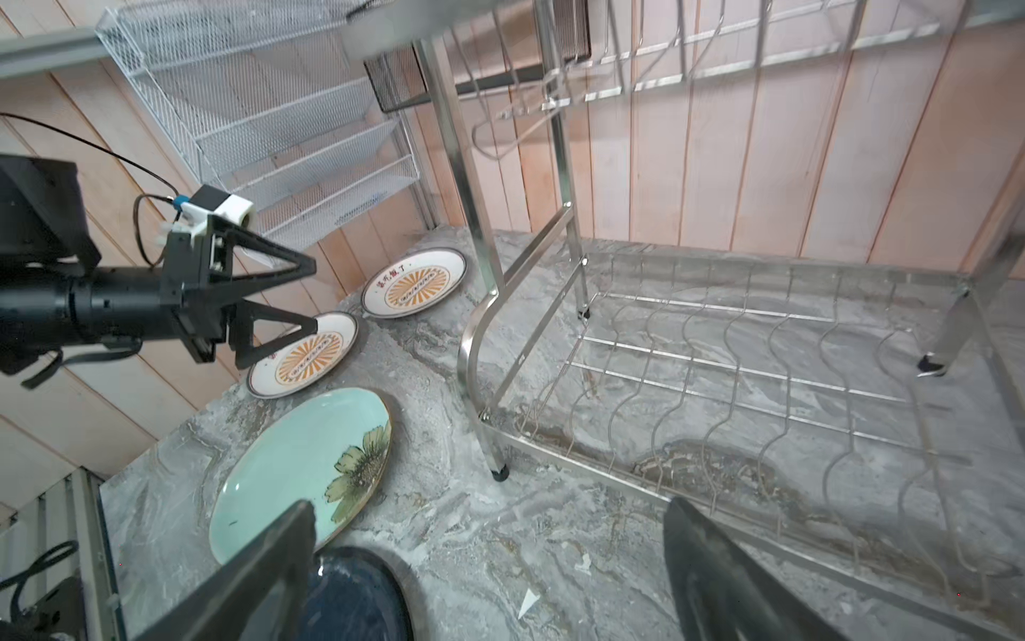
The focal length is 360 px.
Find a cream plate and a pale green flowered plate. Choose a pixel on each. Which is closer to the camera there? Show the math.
Cream plate: at (418, 281), depth: about 67.3 cm
Pale green flowered plate: at (318, 457), depth: about 40.9 cm
Compare the depths: 40.9 < 67.3
Closer to the camera: pale green flowered plate
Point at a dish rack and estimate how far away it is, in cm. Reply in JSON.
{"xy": [258, 99], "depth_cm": 57.8}
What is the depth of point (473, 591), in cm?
27.6
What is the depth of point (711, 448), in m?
0.309
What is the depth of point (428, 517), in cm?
32.9
